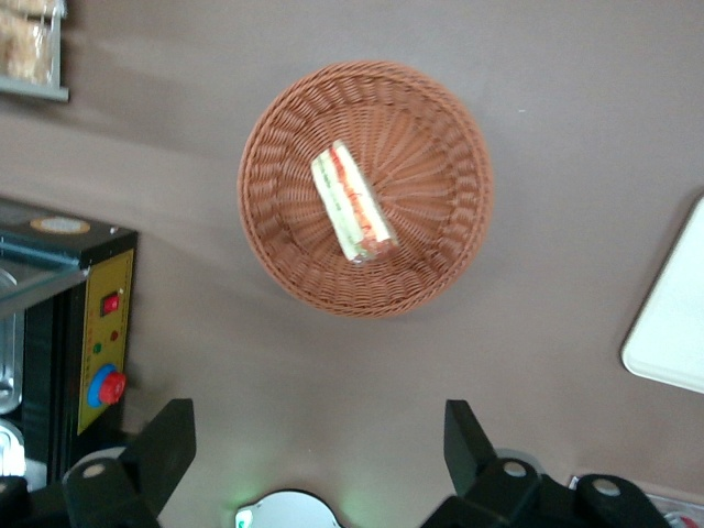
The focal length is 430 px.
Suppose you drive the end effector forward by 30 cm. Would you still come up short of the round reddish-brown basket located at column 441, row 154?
Yep.

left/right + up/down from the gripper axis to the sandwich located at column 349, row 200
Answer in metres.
Right by 0.008 m; up by 0.076 m.

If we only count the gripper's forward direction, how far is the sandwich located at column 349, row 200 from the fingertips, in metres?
Around 0.310 m.

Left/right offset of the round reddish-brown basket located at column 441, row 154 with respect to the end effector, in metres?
Right by 0.118 m.

